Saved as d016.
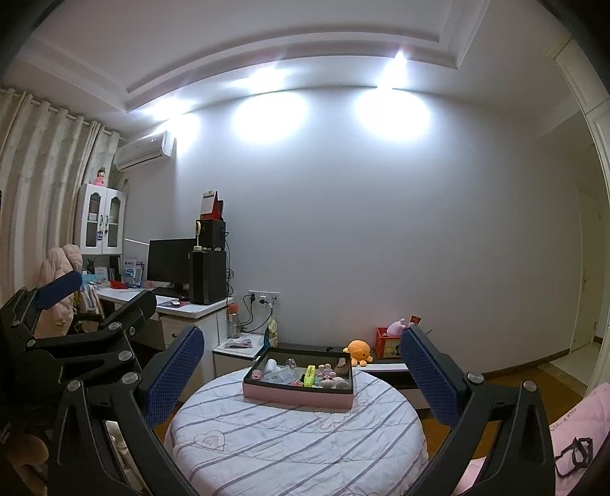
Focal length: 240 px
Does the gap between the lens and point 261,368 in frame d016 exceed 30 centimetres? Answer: Yep.
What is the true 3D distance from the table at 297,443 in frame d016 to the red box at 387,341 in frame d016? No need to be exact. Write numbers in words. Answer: One hundred twenty centimetres.
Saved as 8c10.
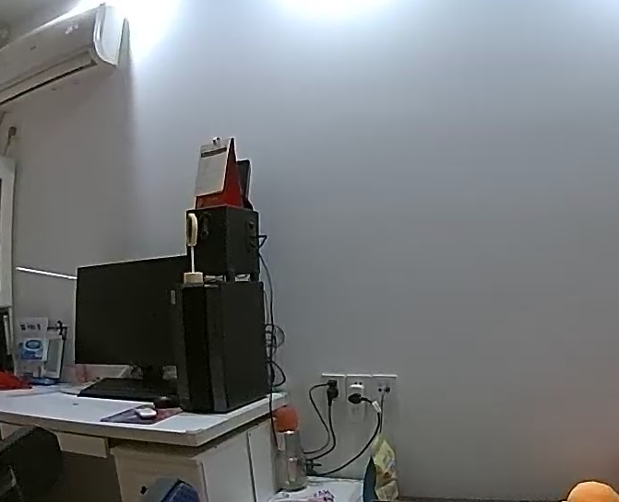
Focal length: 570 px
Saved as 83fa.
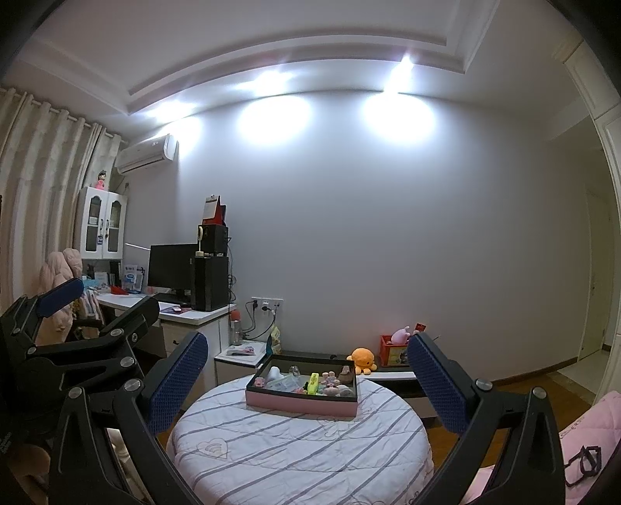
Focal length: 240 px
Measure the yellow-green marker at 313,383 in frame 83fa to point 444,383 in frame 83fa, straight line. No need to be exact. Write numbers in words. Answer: Fifty-seven centimetres.
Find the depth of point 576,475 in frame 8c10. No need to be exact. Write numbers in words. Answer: One hundred forty-five centimetres.
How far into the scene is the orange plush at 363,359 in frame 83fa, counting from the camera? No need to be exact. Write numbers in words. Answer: One hundred thirty-six centimetres.
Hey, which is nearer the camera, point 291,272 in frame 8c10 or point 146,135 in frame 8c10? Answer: Point 291,272 in frame 8c10.
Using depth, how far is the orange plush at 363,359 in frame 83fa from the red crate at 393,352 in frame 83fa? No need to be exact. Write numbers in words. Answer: Twenty-two centimetres.
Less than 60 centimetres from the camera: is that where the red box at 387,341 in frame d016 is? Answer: Nope.
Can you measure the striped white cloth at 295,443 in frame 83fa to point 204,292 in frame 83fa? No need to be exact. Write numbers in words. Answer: One hundred twenty-eight centimetres.
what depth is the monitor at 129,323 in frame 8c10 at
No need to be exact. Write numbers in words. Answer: One hundred ninety-one centimetres.
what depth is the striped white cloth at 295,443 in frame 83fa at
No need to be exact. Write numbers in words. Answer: Forty centimetres.
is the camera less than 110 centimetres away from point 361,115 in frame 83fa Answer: Nope.
